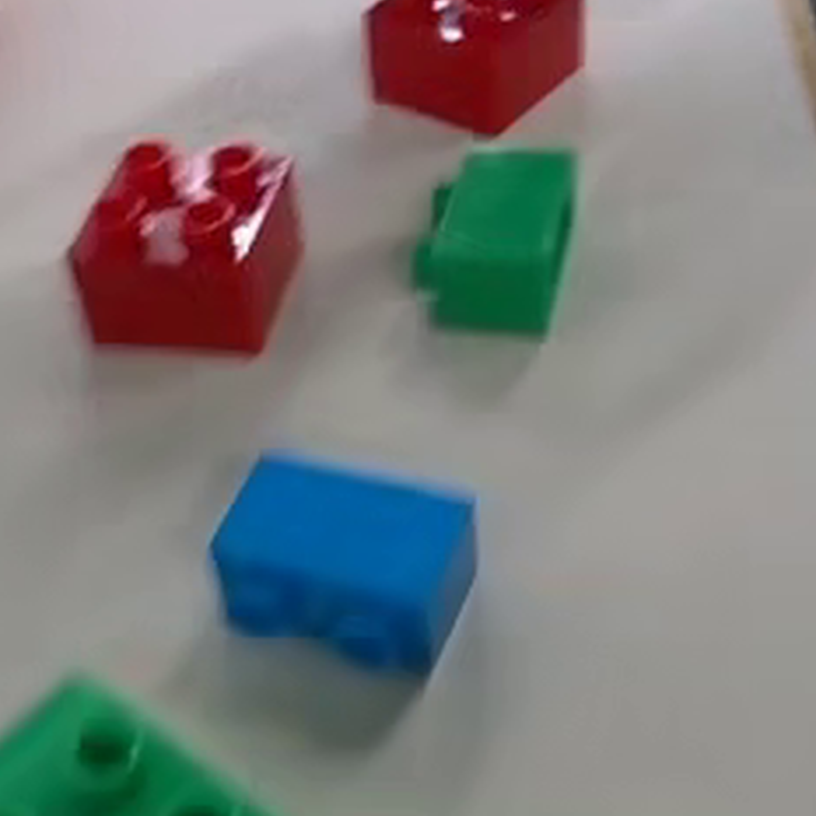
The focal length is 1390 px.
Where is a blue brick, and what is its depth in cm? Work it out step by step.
Position in the image: (330, 555)
Edge pixels: (218, 532), (466, 594)
Size in the image = sqrt((466 - 218)^2 + (594 - 532)^2) = 256 px
True size: about 3.5 cm
Distance from the camera = focal length * true size / size in the image = 1390 * 3.5 / 256 = 19.0 cm
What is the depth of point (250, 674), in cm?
18.9
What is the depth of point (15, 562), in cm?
21.1
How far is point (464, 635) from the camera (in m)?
0.187
